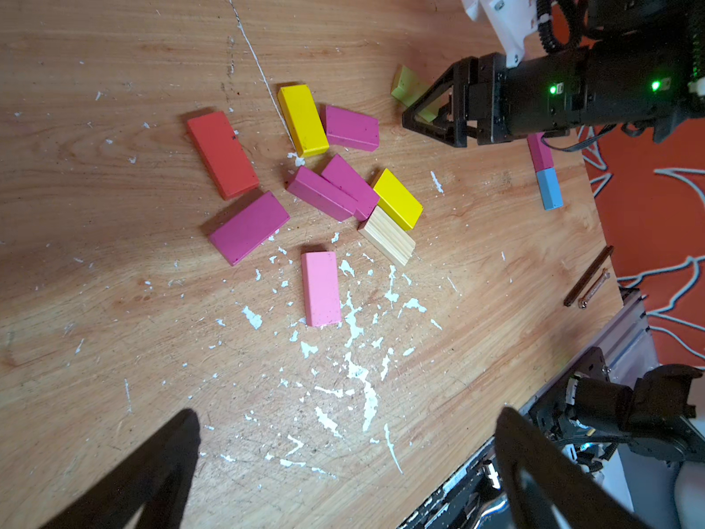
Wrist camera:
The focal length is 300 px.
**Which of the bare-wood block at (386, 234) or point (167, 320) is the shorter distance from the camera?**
Point (167, 320) is nearer the lens.

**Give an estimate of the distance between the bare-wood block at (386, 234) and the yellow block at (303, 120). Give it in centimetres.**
The distance is about 12.6 cm.

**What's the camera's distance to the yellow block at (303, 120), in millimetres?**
Depth: 263 mm.

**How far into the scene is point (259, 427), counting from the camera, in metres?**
0.238 m, roughly.

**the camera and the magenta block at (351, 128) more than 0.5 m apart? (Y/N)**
N

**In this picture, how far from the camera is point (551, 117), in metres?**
Somewhere near 0.256 m.

